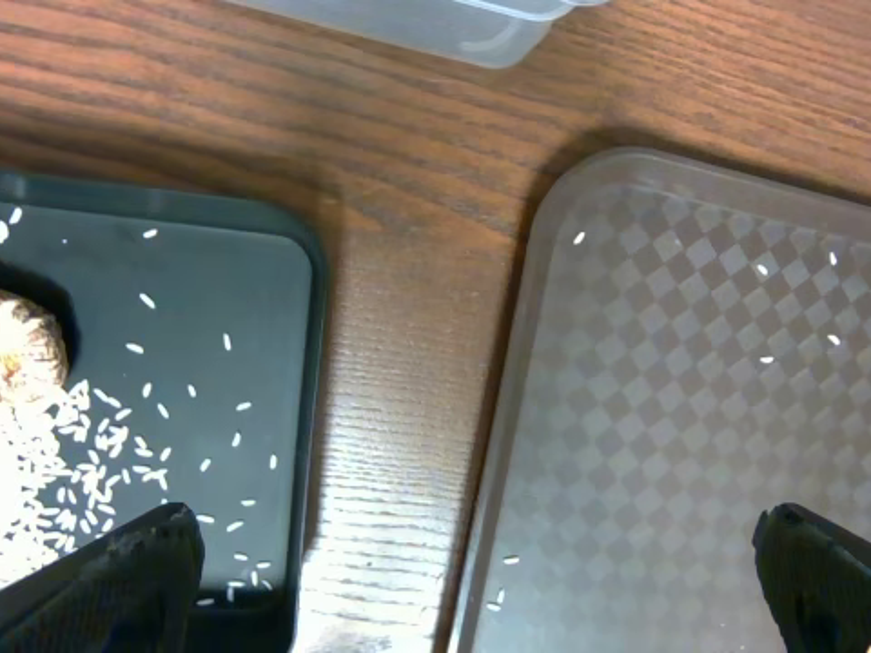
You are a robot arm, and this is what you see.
Operator: With respect to the gripper, is the black tray at (271, 272) located on the left or on the right?
Robot: left
Operator: Approach-axis distance from fingertips to the black tray at (271, 272), please.
Robot: about 0.164 metres
